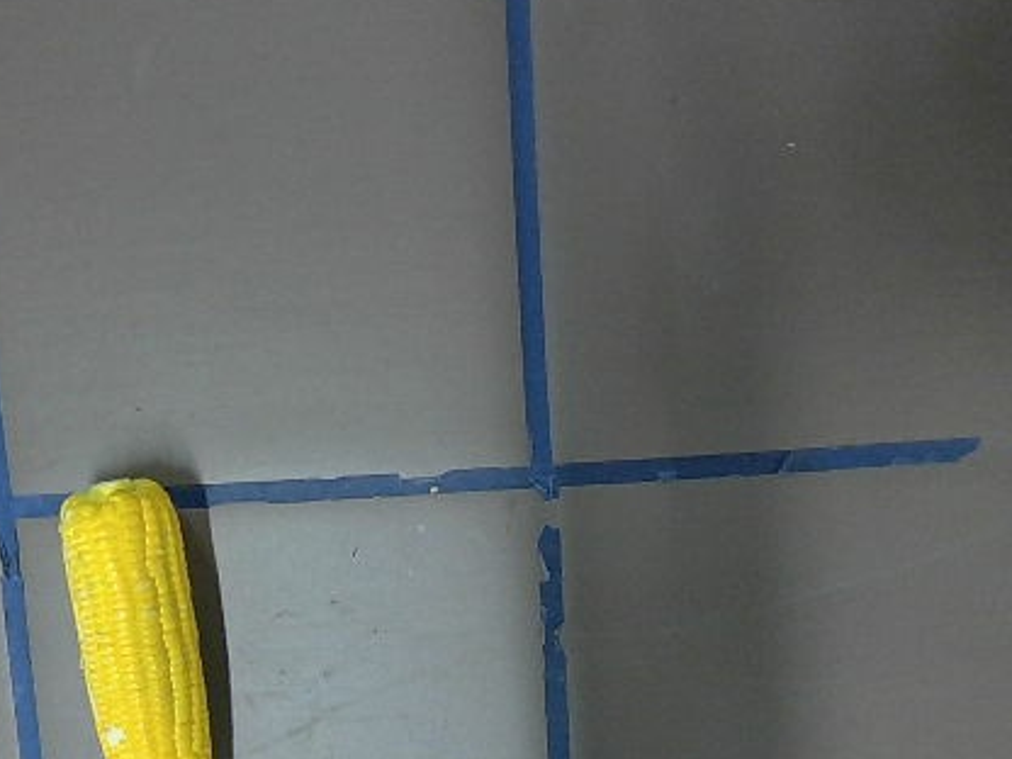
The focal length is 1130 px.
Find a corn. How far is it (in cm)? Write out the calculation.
Position in the image: (122, 543)
Opposite edges: (91, 696), (204, 677)
Apparent size = √((204 − 91)² + (696 − 677)²) = 115 px
Actual size ≈ 4.7 cm
Depth = focal length × actual size / apparent size = 1130 × 4.7 / 115 = 46.2 cm
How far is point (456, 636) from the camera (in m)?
0.509
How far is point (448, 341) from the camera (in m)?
0.490
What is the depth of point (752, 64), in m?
0.467
